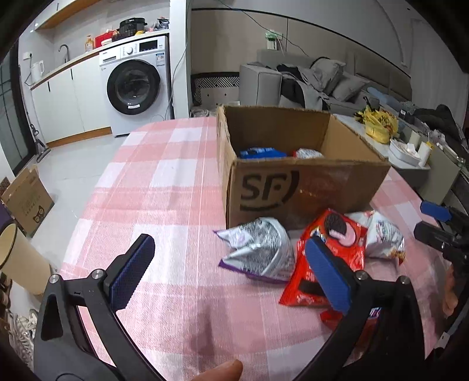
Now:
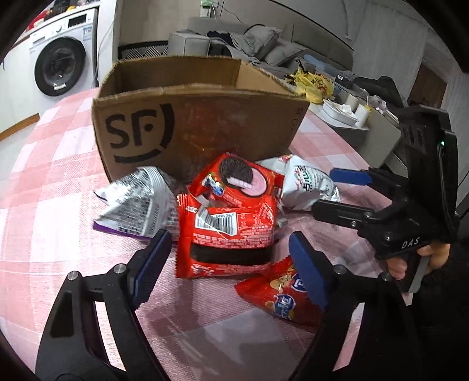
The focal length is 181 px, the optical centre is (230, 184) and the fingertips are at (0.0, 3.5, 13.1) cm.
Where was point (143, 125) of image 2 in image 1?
[274, 185]
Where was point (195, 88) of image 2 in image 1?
[318, 160]
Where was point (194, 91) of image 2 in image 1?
[317, 162]
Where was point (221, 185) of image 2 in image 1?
[324, 236]
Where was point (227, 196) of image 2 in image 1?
[328, 245]
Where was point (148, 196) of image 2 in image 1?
[276, 246]
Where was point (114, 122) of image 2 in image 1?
[250, 180]
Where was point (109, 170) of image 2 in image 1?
[230, 214]
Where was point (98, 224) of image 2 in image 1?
[224, 262]
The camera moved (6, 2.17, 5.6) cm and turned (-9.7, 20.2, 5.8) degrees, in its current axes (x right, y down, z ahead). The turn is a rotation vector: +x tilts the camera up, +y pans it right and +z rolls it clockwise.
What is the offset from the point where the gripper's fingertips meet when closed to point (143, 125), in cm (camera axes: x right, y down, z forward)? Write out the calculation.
Match in image 1: (274, 185)
Lens distortion: too large to triangulate
Depth by eye ≈ 16.1 cm
Right of the camera ≈ -8.8 cm
Down from the camera ≈ -6.0 cm
From the fingertips = (right, down, depth) - fingertips = (-8.8, -6.0, 16.1) - (0.0, 3.5, 13.1) = (-8.8, -9.5, 3.0) cm
If I closed now, would that point be between the fingertips? no
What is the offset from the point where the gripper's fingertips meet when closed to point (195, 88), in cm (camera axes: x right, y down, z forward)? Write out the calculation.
Match in image 1: (318, 160)
Lens distortion: too large to triangulate
Depth by eye ≈ 15.7 cm
Right of the camera ≈ -3.5 cm
Down from the camera ≈ -9.3 cm
From the fingertips = (right, down, depth) - fingertips = (-3.5, -9.3, 15.7) - (0.0, 3.5, 13.1) = (-3.5, -12.8, 2.6) cm
If I closed now, would that point be between the fingertips? no
